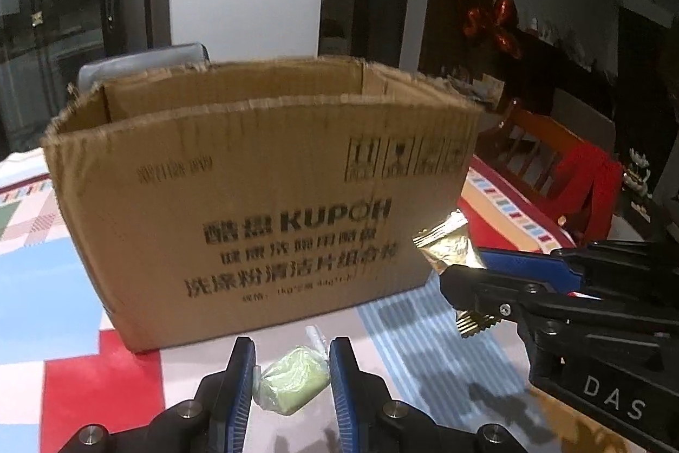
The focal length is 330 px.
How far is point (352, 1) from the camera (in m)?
2.554
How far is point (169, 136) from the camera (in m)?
0.119
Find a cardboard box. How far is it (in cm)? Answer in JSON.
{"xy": [228, 198], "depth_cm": 14.6}
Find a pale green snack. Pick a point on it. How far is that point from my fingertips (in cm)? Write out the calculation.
Where the fingertips would meet: at (291, 349), depth ≈ 13.1 cm
Pale green snack: at (296, 377), depth ≈ 11.1 cm
Ahead = object depth - fingertip depth = 11.1 - 13.1 = -2.0 cm
Right of the fingertips ≈ 0.2 cm
Down from the fingertips ≈ 0.5 cm
Distance = √(ahead² + right² + down²) = √((-2.0)² + 0.2² + 0.5²) = 2.1 cm
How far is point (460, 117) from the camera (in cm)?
15.2
